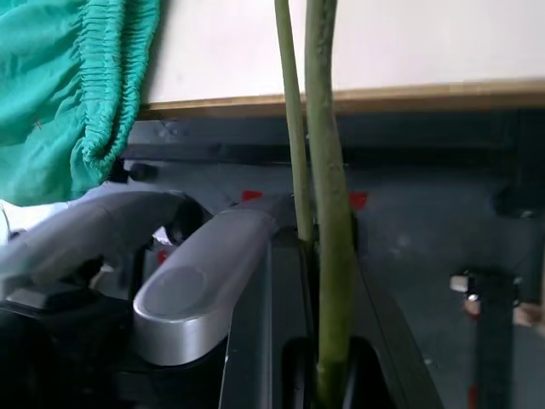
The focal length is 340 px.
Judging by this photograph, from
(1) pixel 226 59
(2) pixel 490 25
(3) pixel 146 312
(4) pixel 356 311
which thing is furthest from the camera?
(3) pixel 146 312

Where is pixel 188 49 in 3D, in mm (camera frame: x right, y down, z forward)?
(-44, -86, 184)

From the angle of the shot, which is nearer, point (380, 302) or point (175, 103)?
point (380, 302)

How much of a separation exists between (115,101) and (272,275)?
0.163 m

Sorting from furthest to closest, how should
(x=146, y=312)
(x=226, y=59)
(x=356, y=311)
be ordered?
1. (x=146, y=312)
2. (x=226, y=59)
3. (x=356, y=311)

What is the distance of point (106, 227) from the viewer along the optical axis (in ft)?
1.495

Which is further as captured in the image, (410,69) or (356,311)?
(410,69)

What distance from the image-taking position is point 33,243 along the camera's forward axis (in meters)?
0.374

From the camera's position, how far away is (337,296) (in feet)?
0.197

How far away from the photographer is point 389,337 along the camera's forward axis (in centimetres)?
6.1

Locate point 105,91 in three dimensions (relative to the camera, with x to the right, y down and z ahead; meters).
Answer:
(-0.093, -0.065, 0.189)

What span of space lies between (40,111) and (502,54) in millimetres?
249

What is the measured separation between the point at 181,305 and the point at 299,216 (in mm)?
184

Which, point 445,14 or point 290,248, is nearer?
point 290,248

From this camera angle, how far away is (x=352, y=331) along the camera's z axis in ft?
0.199

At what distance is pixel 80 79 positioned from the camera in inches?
7.82

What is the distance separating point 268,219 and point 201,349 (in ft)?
0.535

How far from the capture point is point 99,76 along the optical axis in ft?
0.622

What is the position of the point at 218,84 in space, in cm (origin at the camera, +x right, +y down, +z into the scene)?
(-2.7, -6.5, 17.8)

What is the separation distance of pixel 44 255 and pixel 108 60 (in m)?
0.281

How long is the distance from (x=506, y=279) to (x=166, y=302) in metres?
0.725

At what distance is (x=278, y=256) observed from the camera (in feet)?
0.251

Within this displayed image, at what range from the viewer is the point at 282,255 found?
0.251ft
